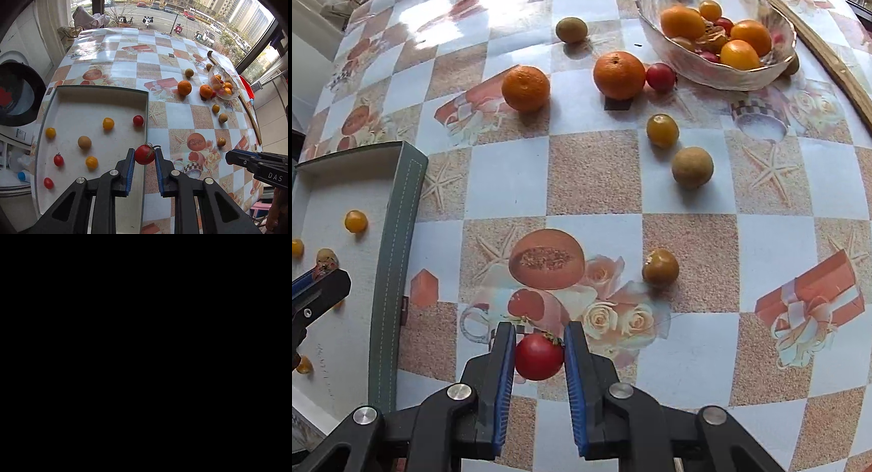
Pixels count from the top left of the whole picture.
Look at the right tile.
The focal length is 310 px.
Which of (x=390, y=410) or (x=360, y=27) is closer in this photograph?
(x=390, y=410)

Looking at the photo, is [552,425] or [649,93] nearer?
[552,425]

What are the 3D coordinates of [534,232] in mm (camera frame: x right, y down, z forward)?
(-32, -3, 212)

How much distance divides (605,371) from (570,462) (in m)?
0.143

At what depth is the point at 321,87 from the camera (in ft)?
2.535

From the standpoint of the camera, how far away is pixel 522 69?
0.206 meters

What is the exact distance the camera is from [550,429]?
18.2cm

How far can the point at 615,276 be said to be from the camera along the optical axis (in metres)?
0.197

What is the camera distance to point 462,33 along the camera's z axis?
0.272 meters

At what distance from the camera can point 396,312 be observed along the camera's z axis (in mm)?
210

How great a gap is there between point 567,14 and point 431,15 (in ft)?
0.648

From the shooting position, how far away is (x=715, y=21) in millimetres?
201

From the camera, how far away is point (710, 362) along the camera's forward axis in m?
0.174

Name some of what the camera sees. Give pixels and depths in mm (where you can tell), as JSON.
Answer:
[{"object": "wooden stick", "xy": [869, 111]}, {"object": "tray", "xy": [399, 232], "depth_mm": 212}]

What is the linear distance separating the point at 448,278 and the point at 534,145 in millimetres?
119

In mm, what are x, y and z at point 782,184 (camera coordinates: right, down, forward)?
(143, -38, 187)

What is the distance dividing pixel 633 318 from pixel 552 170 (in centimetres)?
11.6

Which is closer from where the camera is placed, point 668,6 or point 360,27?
point 668,6
